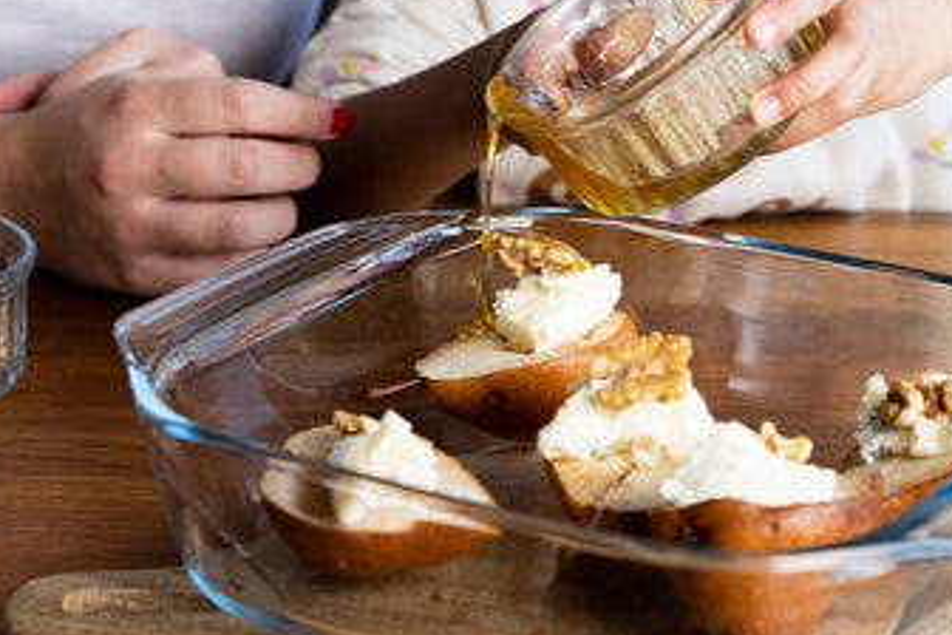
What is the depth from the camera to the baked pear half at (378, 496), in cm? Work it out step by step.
Edge pixels: (260, 497), (491, 499)
Actual size parallel to the image plane ≈ 8.5 cm
Size in pixels = √((491 − 260)² + (499 − 497)²) = 231 px
Focal length ≈ 1830 px
Distance = focal length × actual size / size in pixels = 1830 × 8.5 / 231 = 67.3 cm
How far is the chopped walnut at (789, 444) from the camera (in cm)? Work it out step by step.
Edge pixels: (758, 430), (813, 454)
Actual size parallel to the image plane ≈ 2.4 cm
Size in pixels = √((813 − 758)² + (454 − 430)²) = 60 px
Distance = focal length × actual size / size in pixels = 1830 × 2.4 / 60 = 73.2 cm
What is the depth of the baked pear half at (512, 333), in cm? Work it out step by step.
Edge pixels: (569, 246), (473, 424)
Actual size parallel to the image plane ≈ 9.2 cm
Size in pixels = √((569 − 473)² + (424 − 246)²) = 202 px
Distance = focal length × actual size / size in pixels = 1830 × 9.2 / 202 = 83.3 cm
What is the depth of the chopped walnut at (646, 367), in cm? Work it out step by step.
Edge pixels: (587, 380), (691, 362)
Actual size parallel to the image plane ≈ 4.4 cm
Size in pixels = √((691 − 587)² + (380 − 362)²) = 106 px
Distance = focal length × actual size / size in pixels = 1830 × 4.4 / 106 = 76.0 cm
